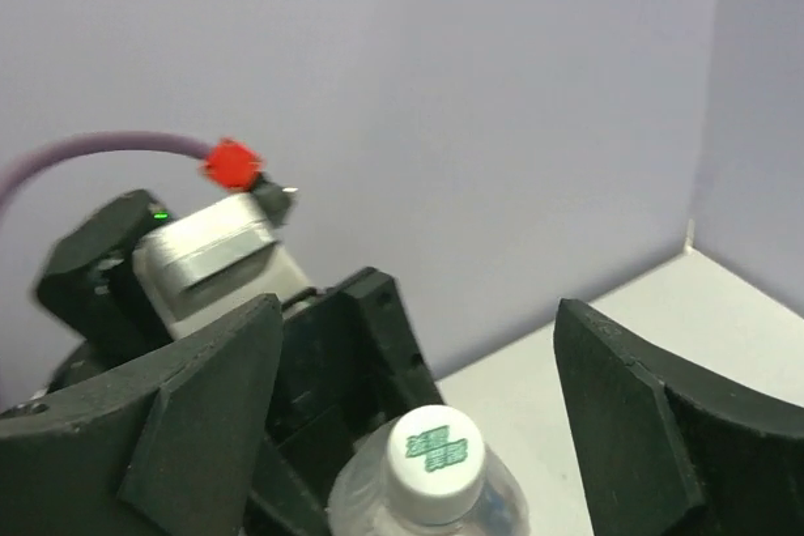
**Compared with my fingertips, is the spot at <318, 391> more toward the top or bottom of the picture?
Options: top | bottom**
bottom

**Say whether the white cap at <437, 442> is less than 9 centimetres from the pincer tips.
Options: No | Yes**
Yes

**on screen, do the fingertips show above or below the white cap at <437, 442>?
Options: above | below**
above

